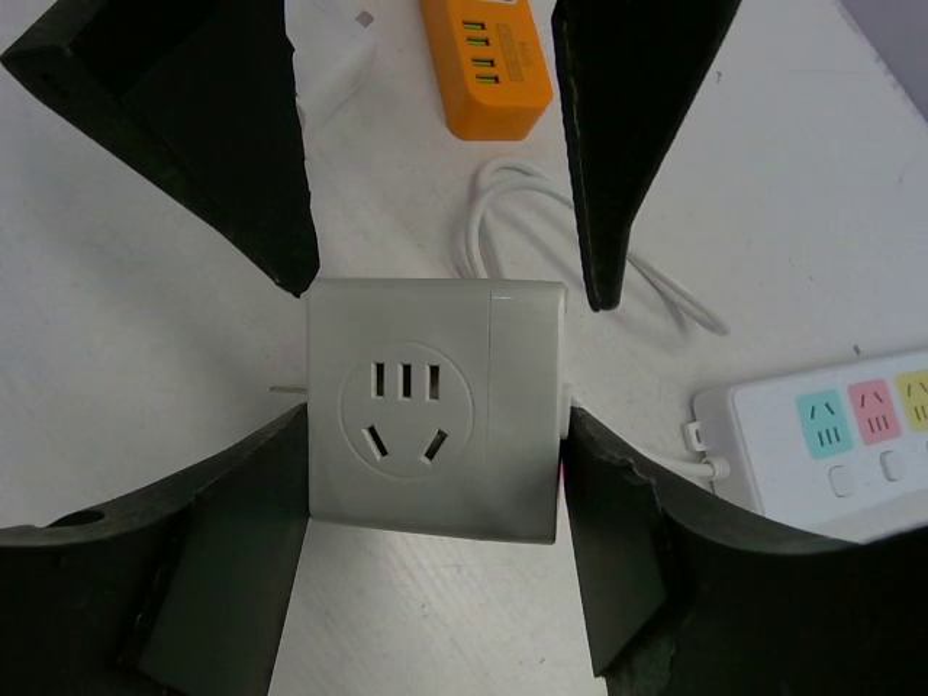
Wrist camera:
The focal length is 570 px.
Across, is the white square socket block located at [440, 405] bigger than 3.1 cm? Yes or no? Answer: yes
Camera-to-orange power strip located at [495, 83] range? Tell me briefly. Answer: Its depth is about 28.2 cm.
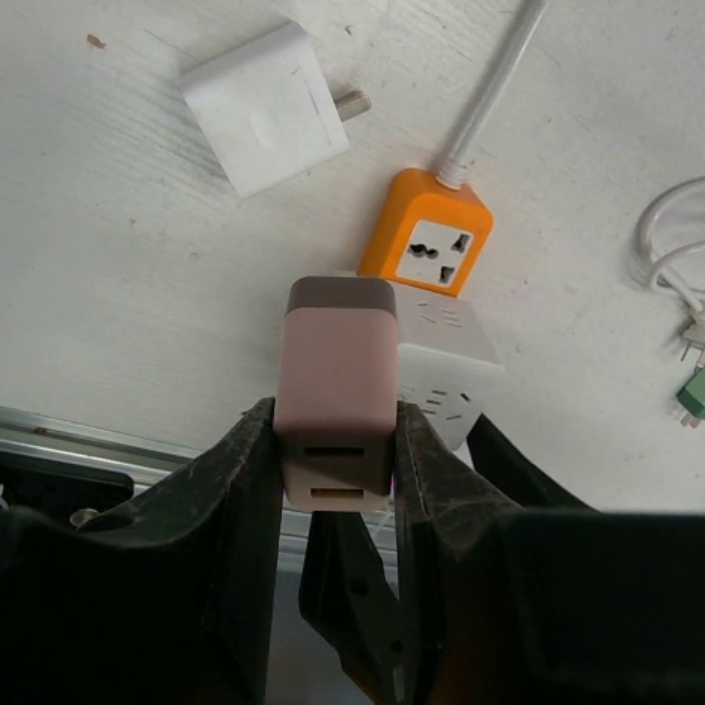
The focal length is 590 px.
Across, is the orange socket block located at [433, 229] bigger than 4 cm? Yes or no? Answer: yes
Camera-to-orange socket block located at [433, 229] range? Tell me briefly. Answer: Its depth is about 30.0 cm.
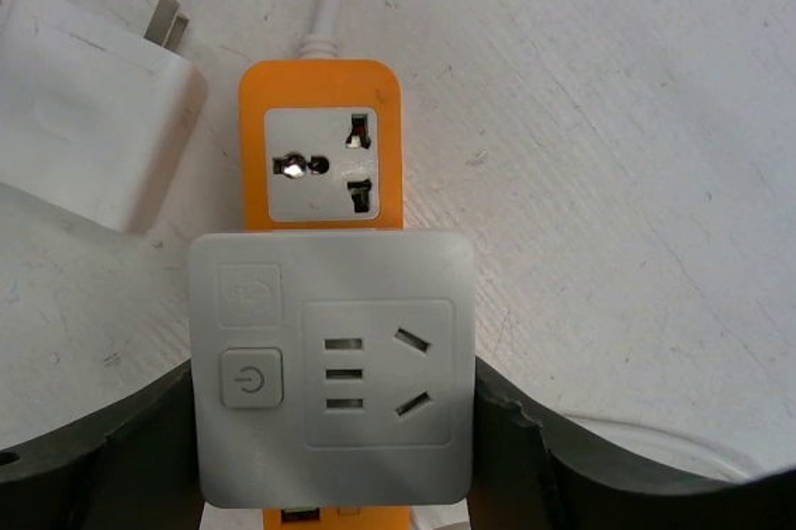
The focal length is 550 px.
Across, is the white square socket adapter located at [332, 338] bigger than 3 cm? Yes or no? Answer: yes
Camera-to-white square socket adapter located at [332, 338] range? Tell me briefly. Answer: Its depth is about 11.3 cm.
